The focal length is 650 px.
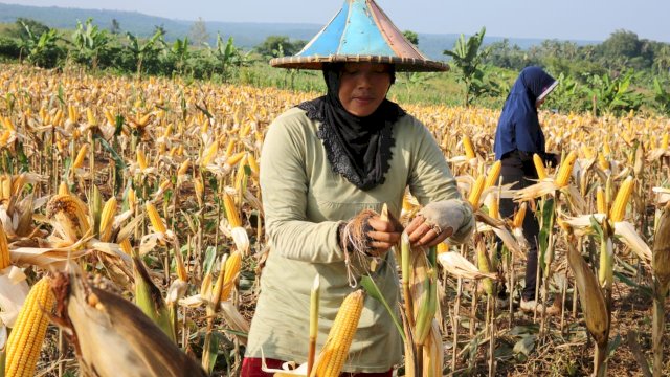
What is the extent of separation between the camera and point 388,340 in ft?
7.14

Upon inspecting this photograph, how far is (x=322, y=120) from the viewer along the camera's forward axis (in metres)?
2.10

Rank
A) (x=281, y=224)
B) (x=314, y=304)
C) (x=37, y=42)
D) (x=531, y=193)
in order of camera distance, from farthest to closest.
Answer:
1. (x=37, y=42)
2. (x=531, y=193)
3. (x=281, y=224)
4. (x=314, y=304)

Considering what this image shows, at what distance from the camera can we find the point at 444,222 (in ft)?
5.32

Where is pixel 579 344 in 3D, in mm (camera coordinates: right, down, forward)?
(1509, 960, 3986)

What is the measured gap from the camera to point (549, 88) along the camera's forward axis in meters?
4.77

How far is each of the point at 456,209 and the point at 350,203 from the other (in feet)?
1.39

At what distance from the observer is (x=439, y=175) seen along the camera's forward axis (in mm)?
2150

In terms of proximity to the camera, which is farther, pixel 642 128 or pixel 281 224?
pixel 642 128

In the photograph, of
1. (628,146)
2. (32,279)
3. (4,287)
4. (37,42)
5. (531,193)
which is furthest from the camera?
(37,42)

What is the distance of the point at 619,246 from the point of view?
20.5ft

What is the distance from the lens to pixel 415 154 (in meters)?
2.16

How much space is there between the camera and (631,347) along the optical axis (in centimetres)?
171

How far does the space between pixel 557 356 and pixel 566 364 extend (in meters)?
0.12

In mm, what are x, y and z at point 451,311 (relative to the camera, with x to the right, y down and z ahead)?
(834, 879, 4613)

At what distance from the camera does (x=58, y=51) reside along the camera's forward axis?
26.1 m

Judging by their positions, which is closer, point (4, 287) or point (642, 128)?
point (4, 287)

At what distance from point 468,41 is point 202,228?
20.0 meters

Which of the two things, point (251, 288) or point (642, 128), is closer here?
point (251, 288)

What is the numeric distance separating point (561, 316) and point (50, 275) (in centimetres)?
380

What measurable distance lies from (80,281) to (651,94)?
120ft

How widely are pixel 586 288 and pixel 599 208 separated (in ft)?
3.92

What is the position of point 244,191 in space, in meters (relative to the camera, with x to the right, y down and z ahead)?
(-0.50, 0.01, 3.60)
